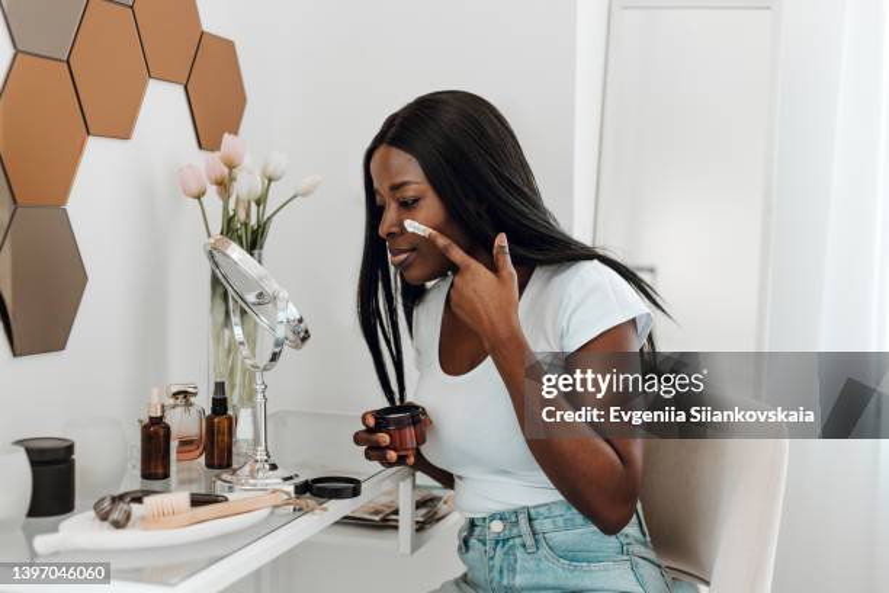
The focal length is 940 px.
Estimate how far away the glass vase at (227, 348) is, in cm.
157.2
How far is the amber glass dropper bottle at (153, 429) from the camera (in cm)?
131.8
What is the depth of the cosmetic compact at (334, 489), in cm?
129.2
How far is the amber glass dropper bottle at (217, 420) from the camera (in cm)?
140.7
